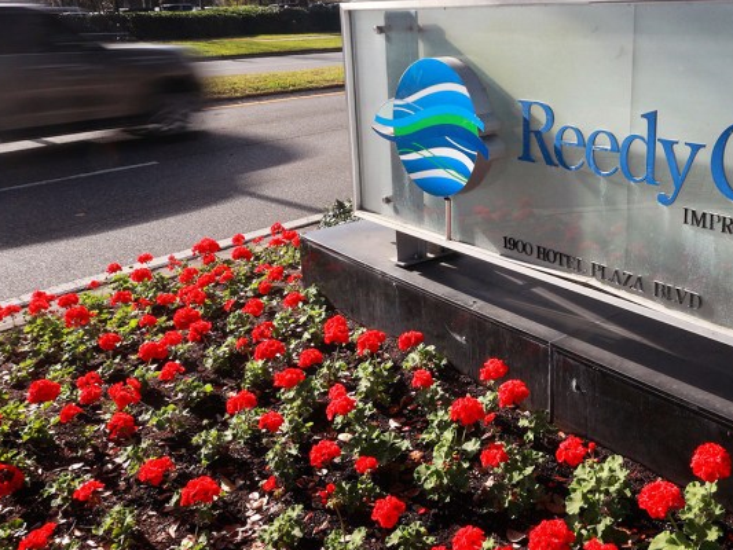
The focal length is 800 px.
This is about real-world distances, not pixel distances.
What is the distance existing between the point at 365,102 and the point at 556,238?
1651 mm

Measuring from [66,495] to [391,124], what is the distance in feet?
7.97

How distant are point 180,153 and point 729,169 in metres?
9.31

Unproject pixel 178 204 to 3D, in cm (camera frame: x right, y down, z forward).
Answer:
(-199, -76, 867)

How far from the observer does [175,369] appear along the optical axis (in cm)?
391

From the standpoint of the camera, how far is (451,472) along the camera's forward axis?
310 centimetres

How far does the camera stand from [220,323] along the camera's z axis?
16.2 ft

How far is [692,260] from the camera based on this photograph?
3061mm

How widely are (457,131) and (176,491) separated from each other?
2081 millimetres

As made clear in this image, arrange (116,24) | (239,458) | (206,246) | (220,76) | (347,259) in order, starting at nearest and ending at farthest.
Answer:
(239,458) < (347,259) < (206,246) < (220,76) < (116,24)

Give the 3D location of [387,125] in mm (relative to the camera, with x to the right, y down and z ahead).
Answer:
(117, -837, 4477)

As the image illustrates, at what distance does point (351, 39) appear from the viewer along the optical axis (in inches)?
185

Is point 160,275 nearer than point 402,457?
No

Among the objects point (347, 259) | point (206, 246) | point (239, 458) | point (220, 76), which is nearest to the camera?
point (239, 458)

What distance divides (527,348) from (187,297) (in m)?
2.27

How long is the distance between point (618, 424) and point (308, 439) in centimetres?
137

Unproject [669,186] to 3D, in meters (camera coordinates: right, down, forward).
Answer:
(1.18, -0.35, 3.06)

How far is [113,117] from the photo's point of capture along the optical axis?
11.5 meters

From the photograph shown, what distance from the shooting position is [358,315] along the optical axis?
16.0 feet

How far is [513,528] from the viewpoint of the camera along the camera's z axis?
2983mm

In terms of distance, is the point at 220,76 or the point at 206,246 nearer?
the point at 206,246

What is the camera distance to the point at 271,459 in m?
3.40
